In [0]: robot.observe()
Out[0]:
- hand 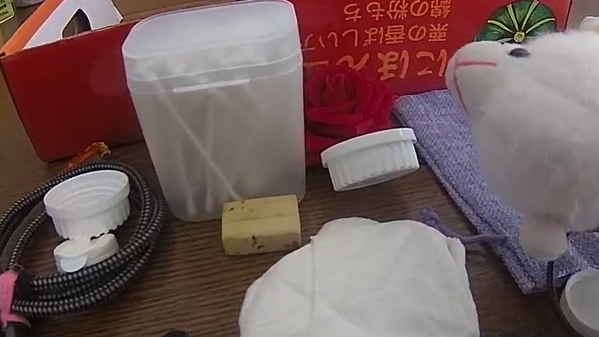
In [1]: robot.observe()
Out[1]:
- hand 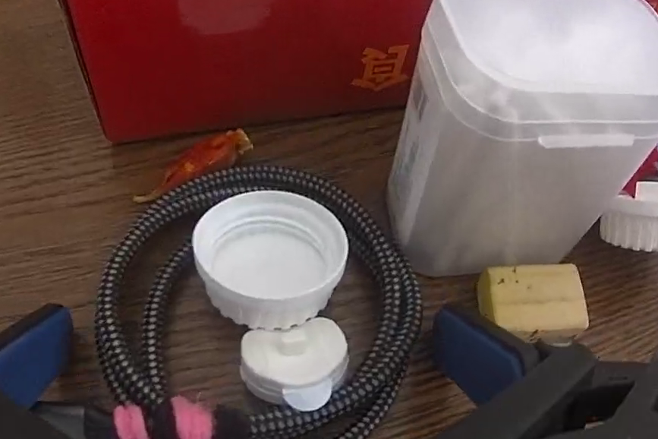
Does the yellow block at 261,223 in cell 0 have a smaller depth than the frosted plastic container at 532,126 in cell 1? Nope.
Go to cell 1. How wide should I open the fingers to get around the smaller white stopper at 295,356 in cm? 2.7 cm.
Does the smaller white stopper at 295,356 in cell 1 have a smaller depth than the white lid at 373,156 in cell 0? Yep.
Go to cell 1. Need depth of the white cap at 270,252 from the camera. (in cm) 14.7 cm.
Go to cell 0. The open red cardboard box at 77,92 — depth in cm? 20.6 cm.
